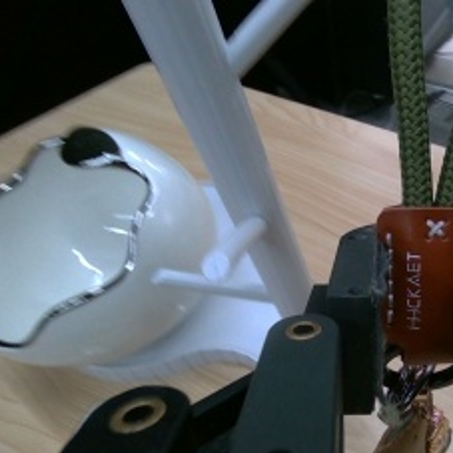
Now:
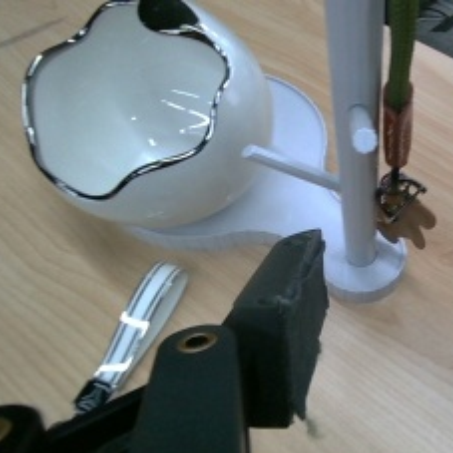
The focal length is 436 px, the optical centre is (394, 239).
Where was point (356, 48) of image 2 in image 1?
[231, 160]
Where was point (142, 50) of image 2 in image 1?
[77, 184]
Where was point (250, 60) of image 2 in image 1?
[183, 177]
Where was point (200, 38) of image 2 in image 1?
[125, 166]
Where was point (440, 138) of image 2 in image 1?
hidden
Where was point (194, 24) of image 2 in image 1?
[119, 154]
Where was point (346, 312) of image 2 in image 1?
hidden
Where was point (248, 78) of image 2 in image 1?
[181, 195]
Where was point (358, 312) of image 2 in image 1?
hidden
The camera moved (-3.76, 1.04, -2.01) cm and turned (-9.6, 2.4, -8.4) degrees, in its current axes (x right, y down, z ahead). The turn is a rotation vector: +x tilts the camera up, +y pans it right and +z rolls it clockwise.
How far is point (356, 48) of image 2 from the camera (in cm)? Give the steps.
In image 1: (231, 160)
Lens distortion: small
With the camera's turn undone = (231, 160) rotated by (9.6, -2.4, 8.4) degrees = (221, 53)
Disparity in x = 221 - 356 = -135 px
Pixels from centre = 221 - 394 = -173 px
Depth = (focal length · move right - pixels from centre · move ahead) / disparity = (436 · (-3.76) - (-173) · (-2.01)) / (-135) = (-1639.36 - 347.73) / (-135) = -1987.09 / (-135) = 14.7 cm
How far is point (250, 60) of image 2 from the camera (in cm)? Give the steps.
In image 1: (183, 177)
Lens distortion: small
With the camera's turn undone = (183, 177) rotated by (9.6, -2.4, 8.4) degrees = (167, 64)
Disparity in x = 167 - 250 = -83 px
Pixels from centre = 167 - 394 = -227 px
Depth = (focal length · move right - pixels from centre · move ahead) / disparity = (436 · (-3.76) - (-227) · (-2.01)) / (-83) = (-1639.36 - 456.27) / (-83) = -2095.63 / (-83) = 25.2 cm
